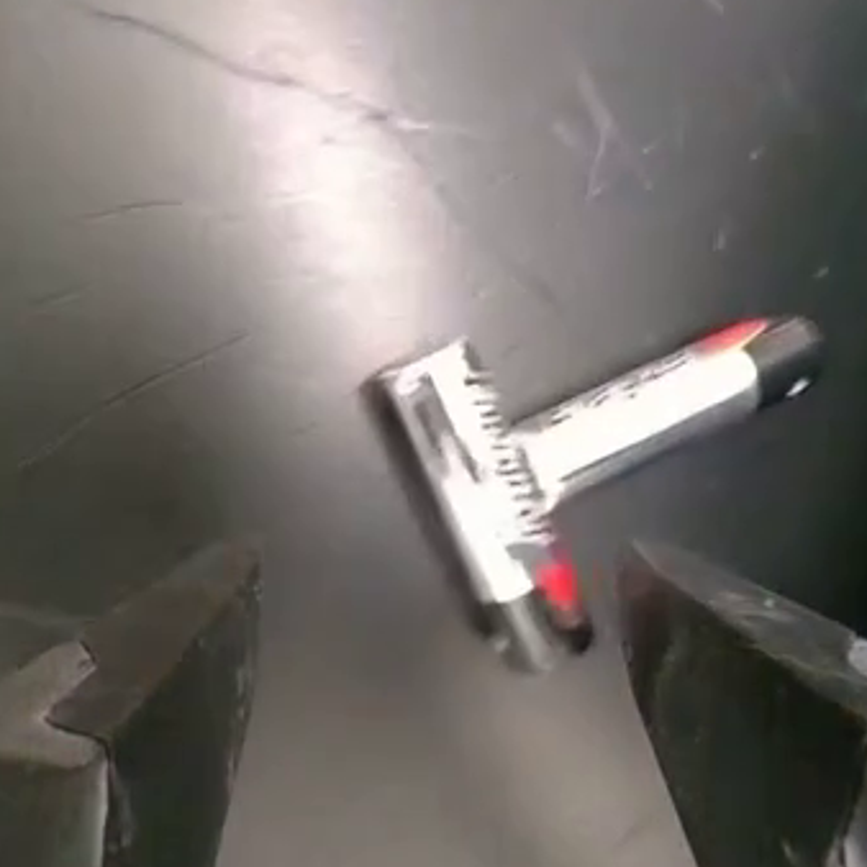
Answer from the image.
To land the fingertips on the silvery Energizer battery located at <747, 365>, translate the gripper 48 millimetres to the right, 21 millimetres up and 23 millimetres forward.
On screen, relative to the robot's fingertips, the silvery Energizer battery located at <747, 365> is higher.
